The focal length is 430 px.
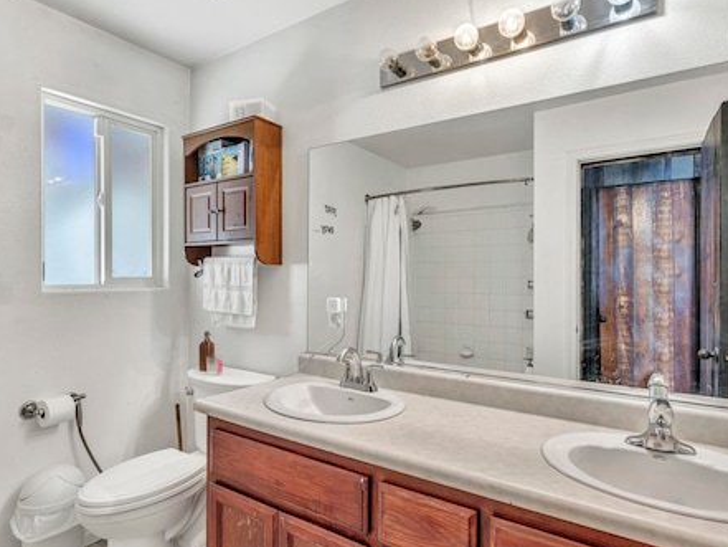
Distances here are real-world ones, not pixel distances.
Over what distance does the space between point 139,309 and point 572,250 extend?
2.15 meters

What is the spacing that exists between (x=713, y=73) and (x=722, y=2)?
187mm

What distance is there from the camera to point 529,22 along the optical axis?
4.95 feet

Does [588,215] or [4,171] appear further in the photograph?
[4,171]

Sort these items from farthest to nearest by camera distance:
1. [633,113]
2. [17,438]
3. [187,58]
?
[187,58]
[17,438]
[633,113]

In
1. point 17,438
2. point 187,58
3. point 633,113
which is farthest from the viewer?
point 187,58

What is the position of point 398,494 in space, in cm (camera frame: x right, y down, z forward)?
(9, 57, 109)

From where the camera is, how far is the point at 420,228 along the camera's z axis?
1747 millimetres

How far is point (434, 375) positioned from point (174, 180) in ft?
6.24

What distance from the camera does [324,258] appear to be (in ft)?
6.74

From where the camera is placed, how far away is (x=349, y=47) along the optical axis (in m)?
1.98

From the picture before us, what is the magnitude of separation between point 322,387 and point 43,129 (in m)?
1.77

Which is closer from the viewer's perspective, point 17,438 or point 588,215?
point 588,215

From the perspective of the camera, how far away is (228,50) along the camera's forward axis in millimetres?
2424

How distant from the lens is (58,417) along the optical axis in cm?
194

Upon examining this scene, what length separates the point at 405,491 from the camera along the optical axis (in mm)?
1080

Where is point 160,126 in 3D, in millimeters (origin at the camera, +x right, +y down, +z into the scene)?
(-1165, -837, 2511)

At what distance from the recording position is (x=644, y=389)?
1.29 meters

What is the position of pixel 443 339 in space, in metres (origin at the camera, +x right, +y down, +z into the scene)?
(0.31, 0.26, 1.67)

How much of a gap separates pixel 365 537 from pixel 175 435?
179 cm

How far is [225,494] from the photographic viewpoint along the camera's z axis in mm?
1480

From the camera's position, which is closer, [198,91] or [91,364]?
[91,364]

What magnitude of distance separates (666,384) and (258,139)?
187cm
